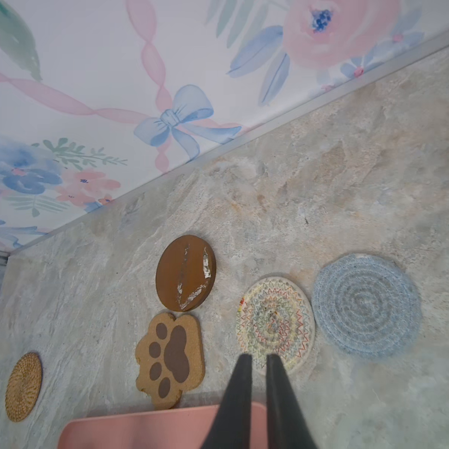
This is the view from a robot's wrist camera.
> If someone slid the brown round coaster located at (186, 265) over to the paw-print coaster located at (169, 351), would it travel up or down in the frame?
down
> For alignment with the gripper, which side of the frame should the paw-print coaster located at (169, 351) be shifted toward?
right
> Which side of the brown round coaster located at (186, 265) are the gripper jaws on in the image, right or left?
right
